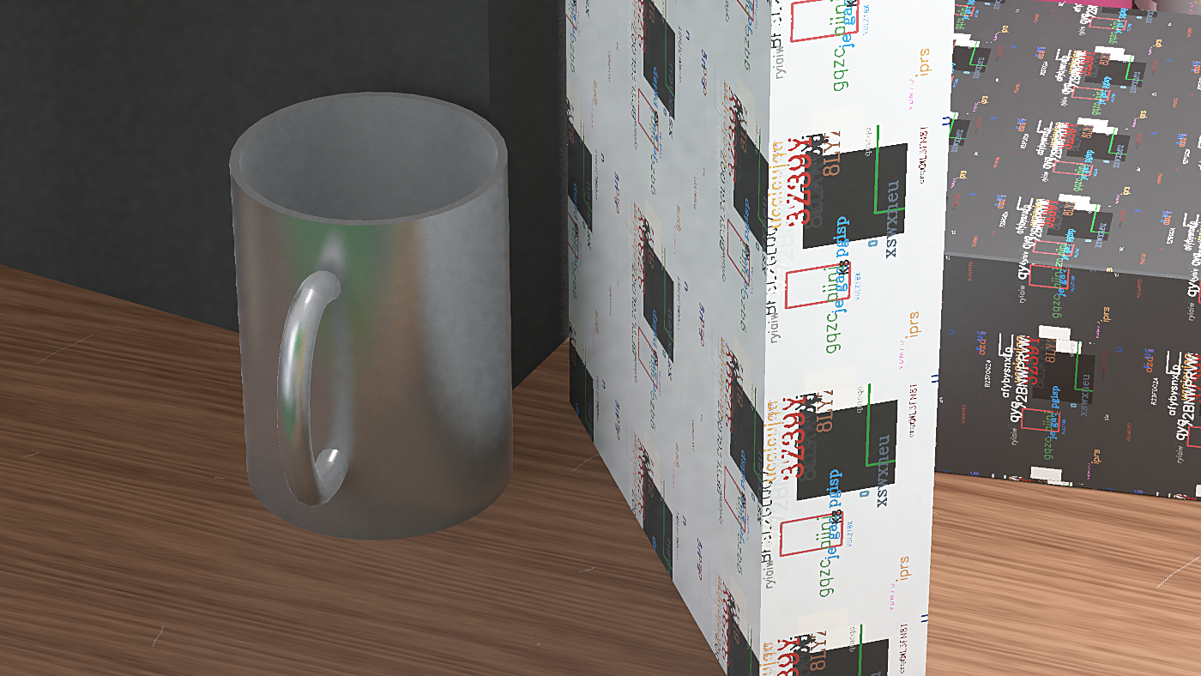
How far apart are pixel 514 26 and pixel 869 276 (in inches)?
8.36

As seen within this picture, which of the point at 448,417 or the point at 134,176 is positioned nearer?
the point at 448,417

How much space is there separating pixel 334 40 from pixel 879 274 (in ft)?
0.843

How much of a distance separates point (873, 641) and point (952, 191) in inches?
7.06

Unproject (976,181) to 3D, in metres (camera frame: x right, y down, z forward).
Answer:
(0.120, -0.050, 1.338)

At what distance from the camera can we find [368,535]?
1310 mm

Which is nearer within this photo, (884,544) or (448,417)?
(884,544)

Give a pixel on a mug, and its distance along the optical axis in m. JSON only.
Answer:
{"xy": [374, 313], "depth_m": 1.268}

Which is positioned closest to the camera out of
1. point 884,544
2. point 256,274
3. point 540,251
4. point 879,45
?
point 879,45

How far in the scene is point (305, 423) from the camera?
4.101 ft

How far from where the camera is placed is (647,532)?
1309mm

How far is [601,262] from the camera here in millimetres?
1310

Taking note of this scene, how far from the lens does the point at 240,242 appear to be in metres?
1.284

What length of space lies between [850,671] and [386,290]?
0.182 meters

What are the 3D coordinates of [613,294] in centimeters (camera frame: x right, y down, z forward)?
(0.4, -1.3, 130.2)

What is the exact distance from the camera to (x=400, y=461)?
1.296m

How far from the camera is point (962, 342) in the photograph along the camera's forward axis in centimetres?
131.5

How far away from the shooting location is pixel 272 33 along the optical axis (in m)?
1.349
